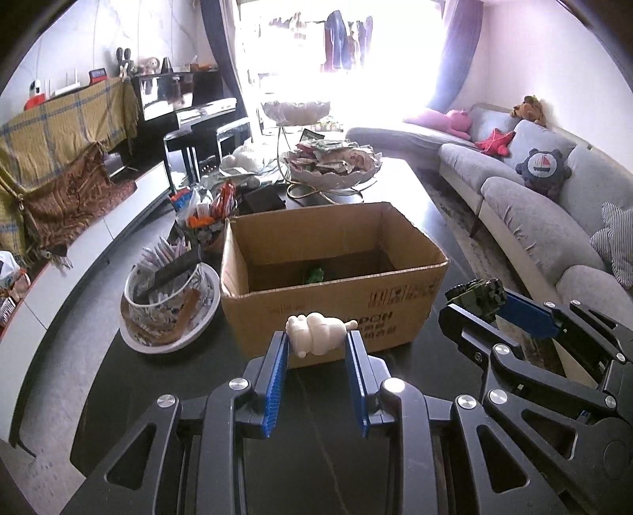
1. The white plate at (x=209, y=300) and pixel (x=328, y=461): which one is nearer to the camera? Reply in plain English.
Measured from the camera, the closer of the white plate at (x=209, y=300) and pixel (x=328, y=461) is pixel (x=328, y=461).
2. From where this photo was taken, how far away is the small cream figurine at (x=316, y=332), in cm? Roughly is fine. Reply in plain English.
Measured from the camera, the small cream figurine at (x=316, y=332) is 11 centimetres away.
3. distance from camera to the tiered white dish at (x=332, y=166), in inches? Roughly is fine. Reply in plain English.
From the viewpoint of this photo, the tiered white dish at (x=332, y=166) is 22 inches away.
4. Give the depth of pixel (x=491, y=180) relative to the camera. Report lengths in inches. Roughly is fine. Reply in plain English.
The estimated depth of pixel (x=491, y=180) from the camera is 37 inches.
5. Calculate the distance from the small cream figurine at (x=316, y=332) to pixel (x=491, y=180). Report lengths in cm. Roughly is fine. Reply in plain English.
distance from the small cream figurine at (x=316, y=332) to pixel (x=491, y=180) is roughly 132 centimetres
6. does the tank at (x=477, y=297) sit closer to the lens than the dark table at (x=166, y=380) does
yes
